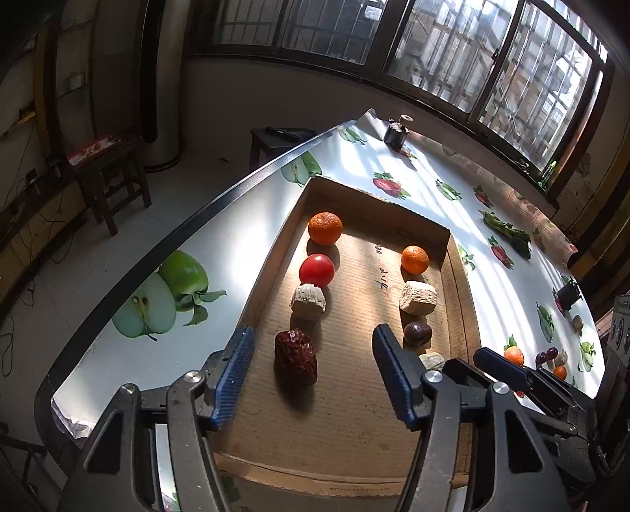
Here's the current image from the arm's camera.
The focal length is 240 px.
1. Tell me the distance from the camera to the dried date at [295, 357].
~15.7 cm
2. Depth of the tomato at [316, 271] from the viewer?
~20.4 cm
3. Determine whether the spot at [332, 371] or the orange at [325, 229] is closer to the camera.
The spot at [332, 371]
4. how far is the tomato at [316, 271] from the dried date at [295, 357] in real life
~7.6 cm
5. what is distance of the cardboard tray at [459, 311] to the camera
~22.7 cm
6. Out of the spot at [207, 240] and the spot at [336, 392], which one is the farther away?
The spot at [207, 240]
